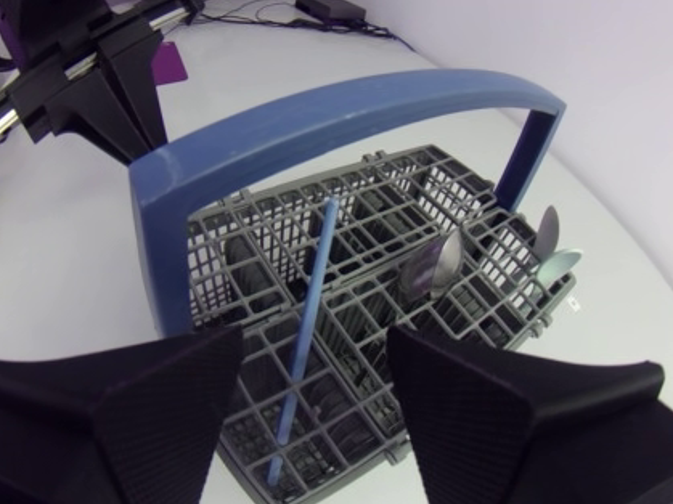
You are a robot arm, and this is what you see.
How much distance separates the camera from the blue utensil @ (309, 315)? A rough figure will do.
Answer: 0.14 m.
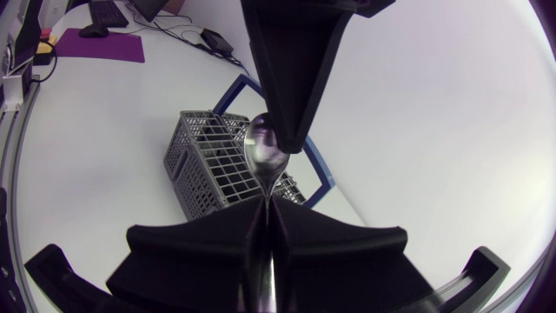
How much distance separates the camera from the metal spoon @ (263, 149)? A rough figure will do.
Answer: 0.11 m.
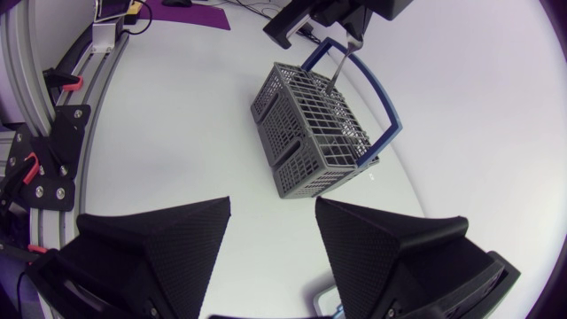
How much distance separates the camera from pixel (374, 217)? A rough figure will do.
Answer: 0.06 m.
